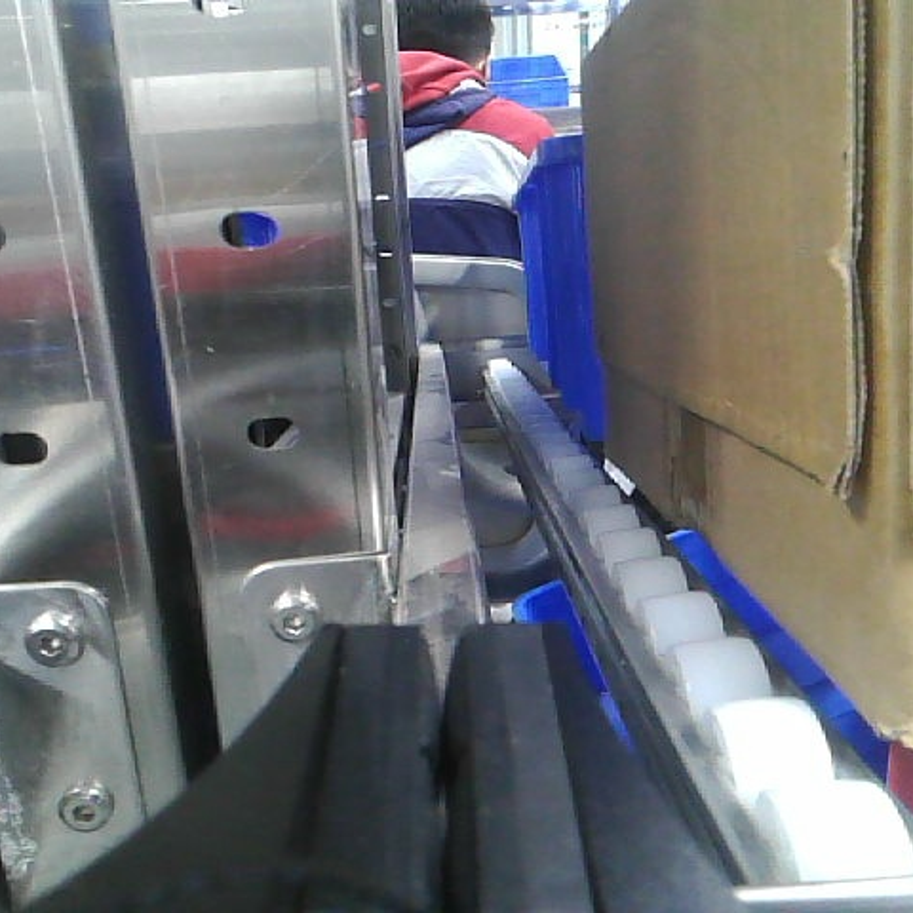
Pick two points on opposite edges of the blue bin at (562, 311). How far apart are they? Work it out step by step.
True size ~ 17.7 cm
Opposite edges: (547, 141), (571, 408)
Size in the image = sqrt((571 - 547)**2 + (408 - 141)**2) = 268 px
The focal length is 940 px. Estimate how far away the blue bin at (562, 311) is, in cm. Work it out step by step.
Depth = focal length * true size / size in the image = 940 * 17.7 / 268 = 62.1 cm
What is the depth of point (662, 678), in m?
0.274
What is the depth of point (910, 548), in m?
0.202
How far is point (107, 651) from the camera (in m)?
0.242
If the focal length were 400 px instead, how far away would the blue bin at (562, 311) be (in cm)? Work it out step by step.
Depth = focal length * true size / size in the image = 400 * 17.7 / 268 = 26.4 cm
